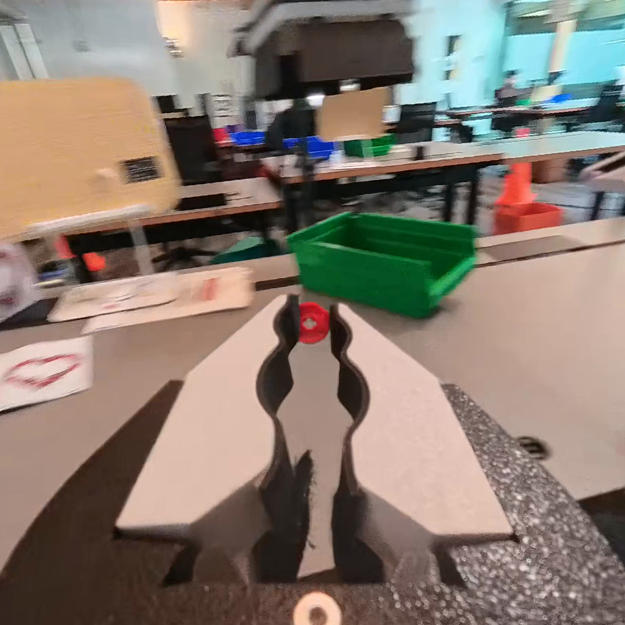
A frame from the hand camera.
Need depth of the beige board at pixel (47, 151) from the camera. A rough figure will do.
Maybe 69 cm.
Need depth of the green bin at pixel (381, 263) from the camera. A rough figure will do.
Maybe 64 cm.
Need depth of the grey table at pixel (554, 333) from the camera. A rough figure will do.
Maybe 65 cm.
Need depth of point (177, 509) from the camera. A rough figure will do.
Maybe 6 cm.
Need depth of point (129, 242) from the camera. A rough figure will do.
Maybe 201 cm.
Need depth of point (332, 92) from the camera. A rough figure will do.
Maybe 82 cm.
